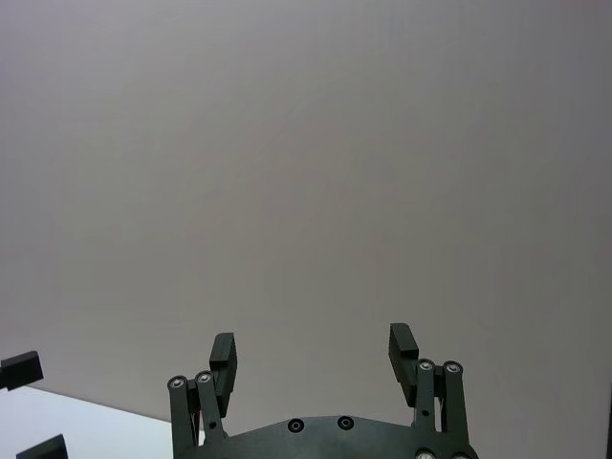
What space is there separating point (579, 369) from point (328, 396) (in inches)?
8.45

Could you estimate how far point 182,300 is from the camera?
0.42m

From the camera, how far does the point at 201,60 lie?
37.3cm

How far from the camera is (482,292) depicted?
0.31 meters

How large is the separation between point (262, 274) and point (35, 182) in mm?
332

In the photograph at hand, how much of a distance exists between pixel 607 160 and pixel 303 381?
1.044ft

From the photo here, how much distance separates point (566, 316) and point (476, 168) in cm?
13.5

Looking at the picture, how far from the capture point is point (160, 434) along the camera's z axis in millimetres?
429

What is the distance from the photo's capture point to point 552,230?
287 mm

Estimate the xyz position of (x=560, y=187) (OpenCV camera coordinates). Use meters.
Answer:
(0.194, -0.032, 0.282)

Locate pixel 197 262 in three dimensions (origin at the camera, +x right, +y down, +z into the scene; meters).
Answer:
(-0.114, 0.035, 0.405)

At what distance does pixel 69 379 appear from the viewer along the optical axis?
50.0 centimetres

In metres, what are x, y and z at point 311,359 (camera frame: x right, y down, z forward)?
(0.007, 0.128, 0.372)

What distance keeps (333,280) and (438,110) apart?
173mm

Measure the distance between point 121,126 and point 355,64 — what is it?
0.27m

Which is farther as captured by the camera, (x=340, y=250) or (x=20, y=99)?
(x=20, y=99)

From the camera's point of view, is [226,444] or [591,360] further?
[591,360]

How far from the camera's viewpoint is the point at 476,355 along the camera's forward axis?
0.32 metres

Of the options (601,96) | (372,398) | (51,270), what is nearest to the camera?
(601,96)

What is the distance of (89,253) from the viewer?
459 millimetres

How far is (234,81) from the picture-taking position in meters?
0.36

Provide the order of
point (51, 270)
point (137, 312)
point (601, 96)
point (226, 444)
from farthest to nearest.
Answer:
point (51, 270)
point (137, 312)
point (601, 96)
point (226, 444)

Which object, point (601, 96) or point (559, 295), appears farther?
point (559, 295)
